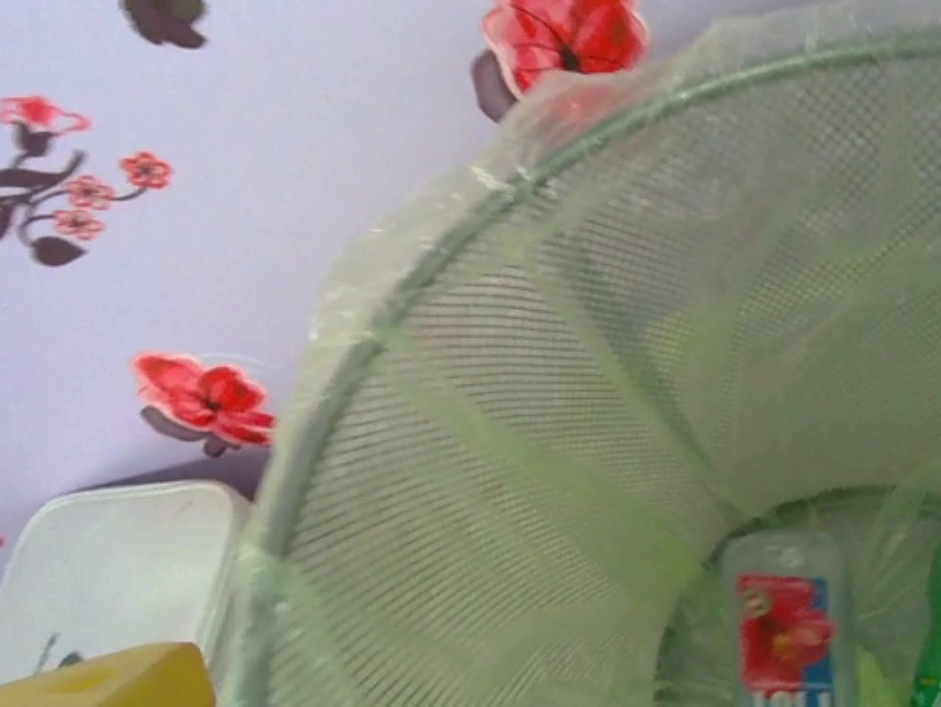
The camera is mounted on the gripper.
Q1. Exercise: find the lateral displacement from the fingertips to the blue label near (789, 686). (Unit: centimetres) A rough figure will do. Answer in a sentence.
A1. Measured sideways from the fingers, the position of the blue label near (789, 686) is 11 centimetres to the right.

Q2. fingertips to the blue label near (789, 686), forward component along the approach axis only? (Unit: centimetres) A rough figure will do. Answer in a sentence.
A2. Along the tool axis, the blue label near (789, 686) sits beyond the tool tip by 20 centimetres.

